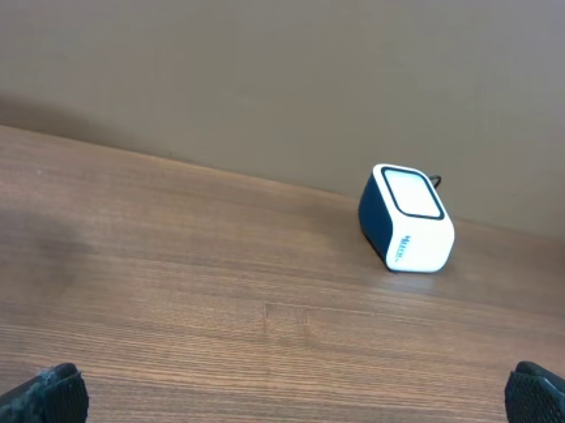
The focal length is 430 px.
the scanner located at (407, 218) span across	11.2 centimetres.
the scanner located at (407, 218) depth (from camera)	48.2 centimetres.
